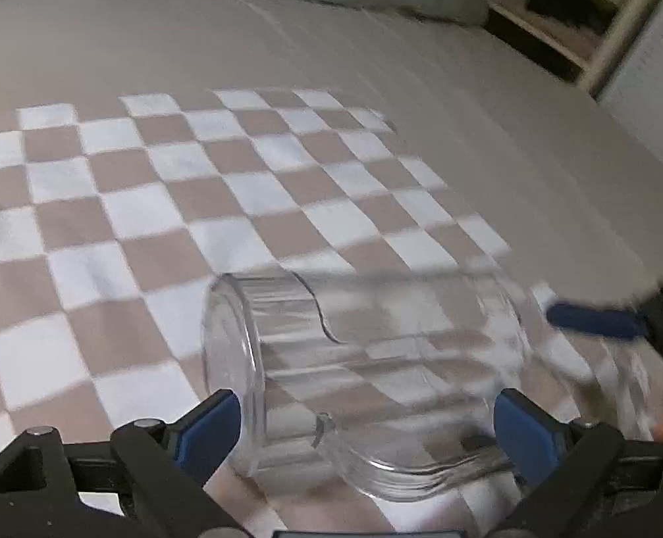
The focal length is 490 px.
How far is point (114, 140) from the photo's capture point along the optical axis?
0.919 feet

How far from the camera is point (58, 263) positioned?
0.206 meters

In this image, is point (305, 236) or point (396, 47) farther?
point (396, 47)

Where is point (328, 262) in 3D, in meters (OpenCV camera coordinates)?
(-0.001, -0.004, 0.273)

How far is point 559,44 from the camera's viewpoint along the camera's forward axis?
1.181 metres

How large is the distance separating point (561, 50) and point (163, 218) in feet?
4.327

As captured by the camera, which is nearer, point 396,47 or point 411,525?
point 411,525

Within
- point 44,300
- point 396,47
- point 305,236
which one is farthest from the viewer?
point 396,47

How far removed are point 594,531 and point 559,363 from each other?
0.252 m

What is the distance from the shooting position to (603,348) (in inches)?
12.27

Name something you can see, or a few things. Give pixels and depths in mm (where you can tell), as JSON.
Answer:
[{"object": "checkered cloth", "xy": [119, 211], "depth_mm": 243}, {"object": "handle", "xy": [405, 480]}]

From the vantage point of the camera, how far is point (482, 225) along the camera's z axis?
14.34 inches

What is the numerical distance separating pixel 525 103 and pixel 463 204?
0.667m

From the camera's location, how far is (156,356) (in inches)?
7.65

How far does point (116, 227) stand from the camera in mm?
234

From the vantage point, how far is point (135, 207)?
249 mm

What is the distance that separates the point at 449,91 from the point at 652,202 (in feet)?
1.426

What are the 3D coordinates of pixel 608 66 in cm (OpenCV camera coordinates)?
(73.0, -55.4, 108.0)
